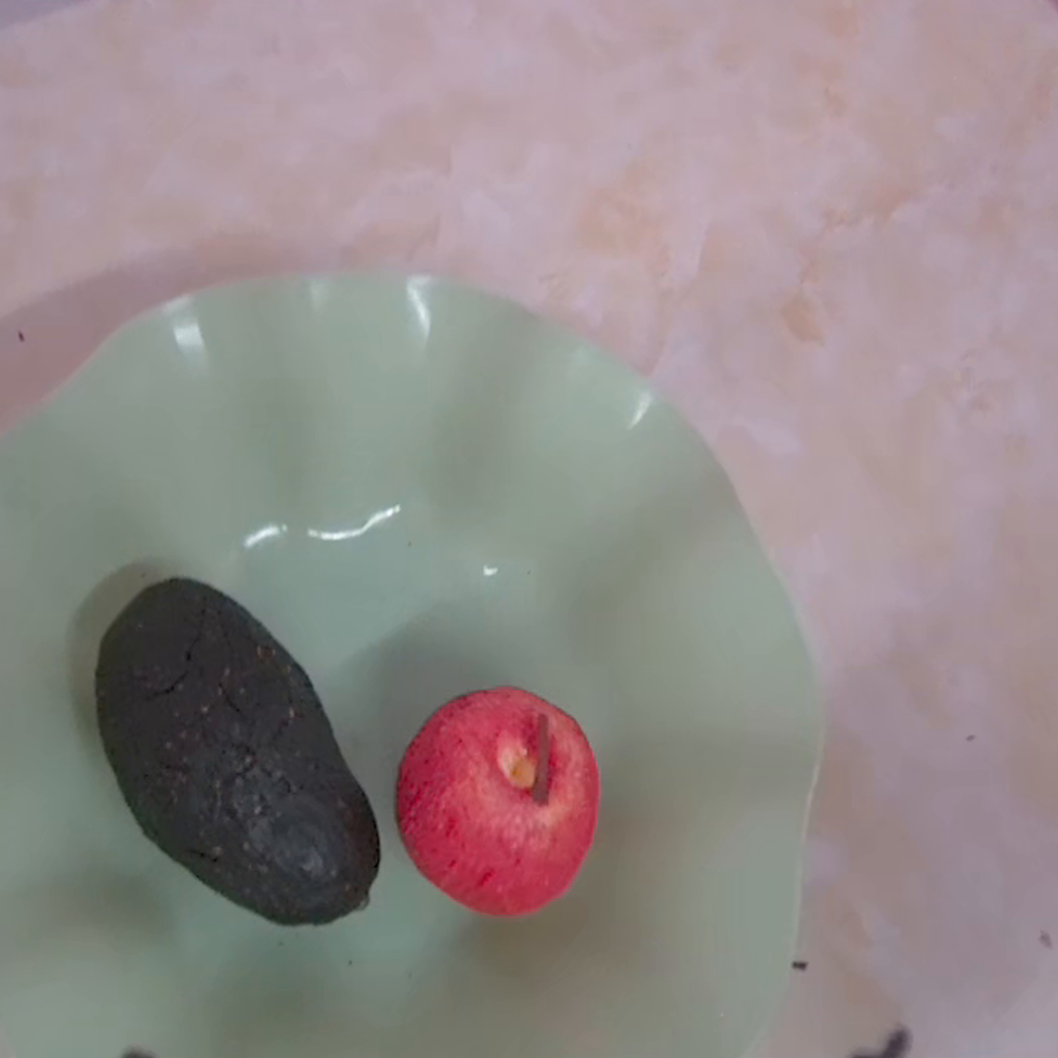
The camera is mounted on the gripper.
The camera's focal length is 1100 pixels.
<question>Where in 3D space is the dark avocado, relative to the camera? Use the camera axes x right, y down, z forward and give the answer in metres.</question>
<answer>-0.063, 0.065, 0.262</answer>
